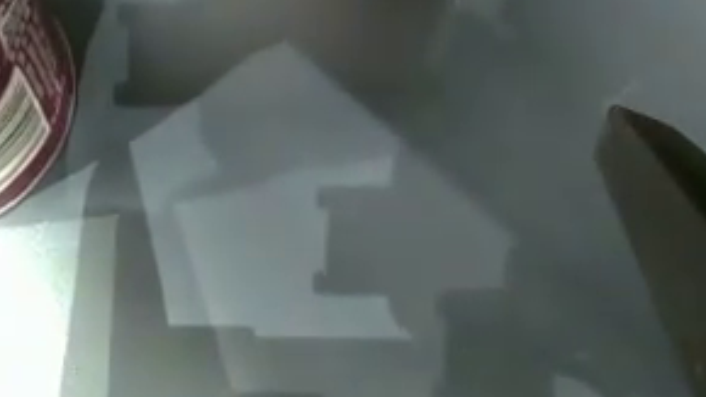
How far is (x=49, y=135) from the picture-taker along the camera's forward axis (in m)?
0.17

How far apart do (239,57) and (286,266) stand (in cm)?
5.4

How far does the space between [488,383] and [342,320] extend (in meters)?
0.04

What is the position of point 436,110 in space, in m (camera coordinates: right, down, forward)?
(0.020, -0.022, 0.203)

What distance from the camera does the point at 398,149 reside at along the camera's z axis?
0.649ft

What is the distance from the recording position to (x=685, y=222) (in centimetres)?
10.3

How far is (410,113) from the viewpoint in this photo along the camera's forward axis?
201 millimetres

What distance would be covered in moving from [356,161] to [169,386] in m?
0.07

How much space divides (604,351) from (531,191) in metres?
0.04

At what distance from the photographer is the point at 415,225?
0.634 ft

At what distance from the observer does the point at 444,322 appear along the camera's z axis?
18.8 cm

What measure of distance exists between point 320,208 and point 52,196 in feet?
0.21

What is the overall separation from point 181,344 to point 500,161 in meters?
0.09

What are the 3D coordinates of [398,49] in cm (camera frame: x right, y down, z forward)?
(1.1, -3.8, 20.6)

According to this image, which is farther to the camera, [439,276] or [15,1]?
[439,276]

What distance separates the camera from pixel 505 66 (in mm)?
210

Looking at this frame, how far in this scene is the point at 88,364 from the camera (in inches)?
6.70

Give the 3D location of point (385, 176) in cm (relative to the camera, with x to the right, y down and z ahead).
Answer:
(0.7, -0.6, 19.5)

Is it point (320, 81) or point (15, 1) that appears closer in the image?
point (15, 1)

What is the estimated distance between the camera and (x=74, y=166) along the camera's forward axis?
0.18 m
